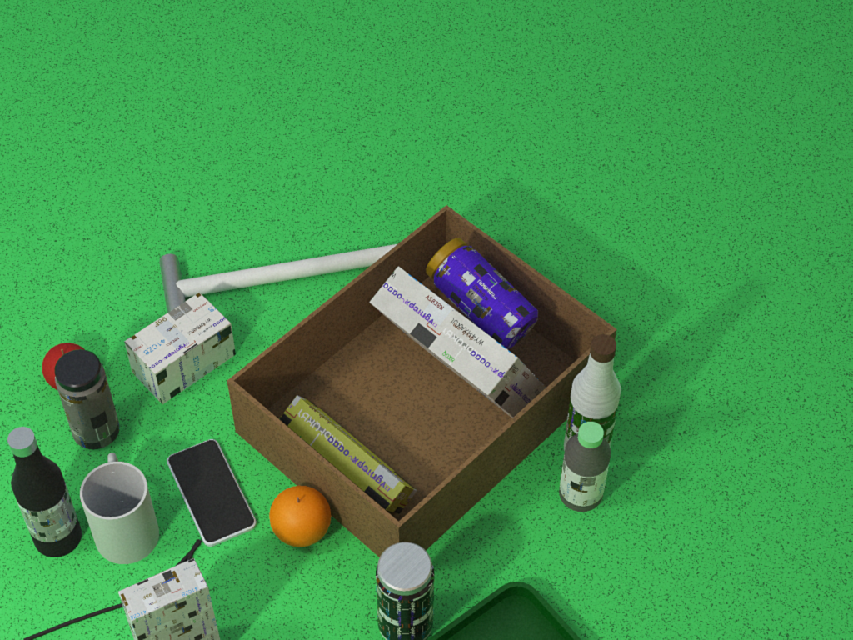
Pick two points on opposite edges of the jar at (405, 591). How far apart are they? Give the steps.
True span: about 6.4 cm
Endpoints: (376, 591), (433, 591)
Span in the image = 433 - 376 = 57 px
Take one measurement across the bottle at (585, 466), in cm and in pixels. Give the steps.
True span: about 5.5 cm
Endpoints: (563, 463), (608, 470)
Span in the image = sqrt((608 - 563)^2 + (470 - 463)^2) = 46 px
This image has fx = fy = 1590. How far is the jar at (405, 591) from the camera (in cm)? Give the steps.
Depth = focal length * true span / span in the image = 1590 * 6.4 / 57 = 178.5 cm
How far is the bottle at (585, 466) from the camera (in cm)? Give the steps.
Depth = focal length * true span / span in the image = 1590 * 5.5 / 46 = 190.1 cm
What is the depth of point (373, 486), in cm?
197.6
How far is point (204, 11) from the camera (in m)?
2.551
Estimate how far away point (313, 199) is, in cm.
231.7
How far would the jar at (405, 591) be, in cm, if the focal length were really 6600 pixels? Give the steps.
Depth = focal length * true span / span in the image = 6600 * 6.4 / 57 = 741.1 cm
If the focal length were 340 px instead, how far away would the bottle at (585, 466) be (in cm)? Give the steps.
Depth = focal length * true span / span in the image = 340 * 5.5 / 46 = 40.7 cm
